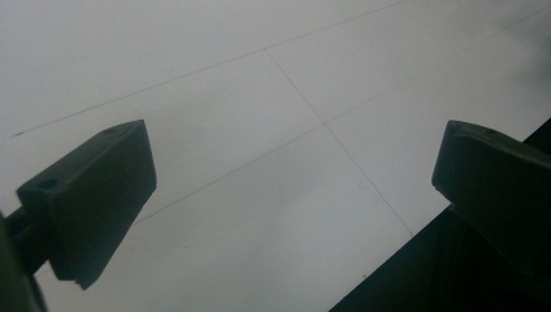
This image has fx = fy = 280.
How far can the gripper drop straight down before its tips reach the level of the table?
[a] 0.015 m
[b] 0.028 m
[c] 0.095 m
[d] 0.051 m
c
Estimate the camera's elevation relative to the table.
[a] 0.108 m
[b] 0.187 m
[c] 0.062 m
b
